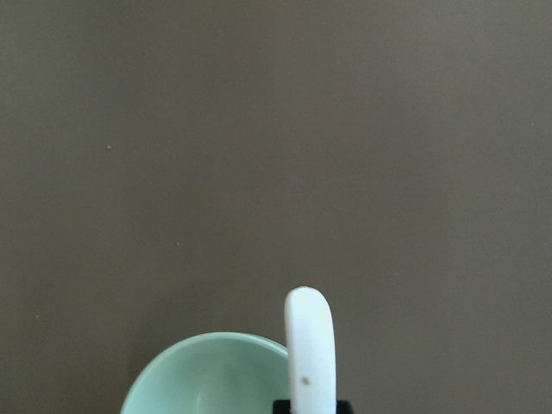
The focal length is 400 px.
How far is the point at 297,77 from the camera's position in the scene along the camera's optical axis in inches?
11.04

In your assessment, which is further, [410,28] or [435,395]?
[410,28]

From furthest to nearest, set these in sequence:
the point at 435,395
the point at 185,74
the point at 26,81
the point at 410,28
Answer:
the point at 26,81
the point at 185,74
the point at 410,28
the point at 435,395

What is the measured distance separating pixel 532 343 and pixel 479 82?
0.163m

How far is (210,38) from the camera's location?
29.9 centimetres

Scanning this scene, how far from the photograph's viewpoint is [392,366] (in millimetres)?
248

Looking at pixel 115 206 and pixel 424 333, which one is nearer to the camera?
pixel 424 333

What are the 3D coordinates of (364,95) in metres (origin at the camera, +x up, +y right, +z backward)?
(0.075, 0.059, -0.269)

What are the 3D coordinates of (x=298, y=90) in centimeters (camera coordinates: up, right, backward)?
(8.0, 1.5, -27.9)

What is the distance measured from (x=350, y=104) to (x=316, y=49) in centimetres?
4.8

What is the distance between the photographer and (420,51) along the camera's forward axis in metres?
0.264

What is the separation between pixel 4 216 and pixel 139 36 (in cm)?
18.2

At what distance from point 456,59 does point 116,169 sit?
0.831 ft

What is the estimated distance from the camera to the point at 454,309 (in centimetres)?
24.4

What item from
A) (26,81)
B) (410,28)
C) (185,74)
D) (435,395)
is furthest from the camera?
(26,81)

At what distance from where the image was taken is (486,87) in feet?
0.831

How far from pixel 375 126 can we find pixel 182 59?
0.154 metres

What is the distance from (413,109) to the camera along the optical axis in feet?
0.857

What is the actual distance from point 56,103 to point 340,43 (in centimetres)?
22.9

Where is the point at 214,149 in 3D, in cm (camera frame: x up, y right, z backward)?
(4.1, -4.5, -28.9)

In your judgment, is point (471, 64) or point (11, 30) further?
point (11, 30)

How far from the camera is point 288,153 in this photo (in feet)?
0.907

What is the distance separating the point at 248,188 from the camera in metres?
0.280
